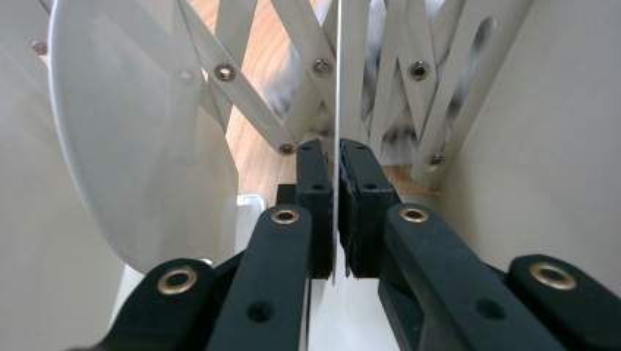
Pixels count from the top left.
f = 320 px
Query: Depth reading at the surface at (532, 271), in centimetres?
Result: 6.1 cm
Query: So how far away from us is the surface at (359, 148) in this picture, in centimetres?
Result: 11.3 cm
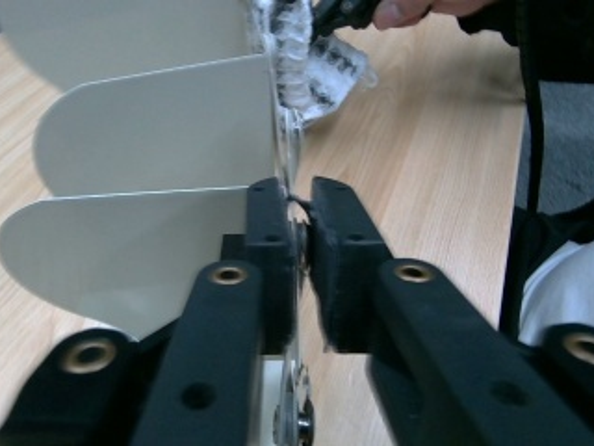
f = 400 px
Query: Depth reading at the surface at (348, 248), in centimetres?
Result: 8.3 cm
Query: So how far away from us is the surface at (125, 342) in this picture, in centimetres?
Result: 6.1 cm
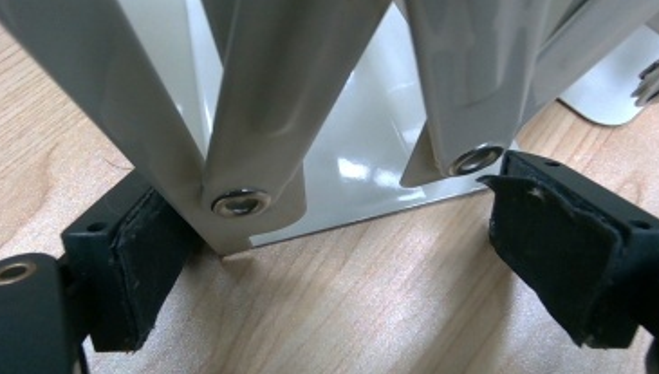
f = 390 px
Query: Depth reading at the surface at (27, 264), in centimetres?
Result: 5.9 cm
Query: So how far away from us is the surface at (33, 152) in this picture, in centimetres?
Result: 10.7 cm
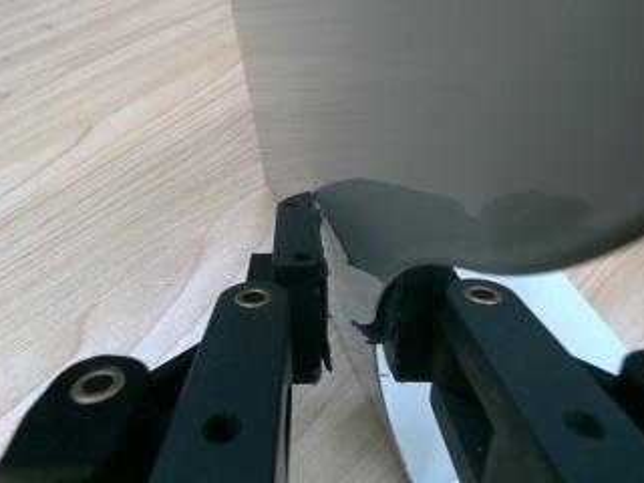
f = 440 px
Query: Depth reading at the surface at (159, 270), in centimetres?
Result: 16.3 cm
Query: So how far away from us is the surface at (67, 274) in this picture, in centimetres?
Result: 16.2 cm
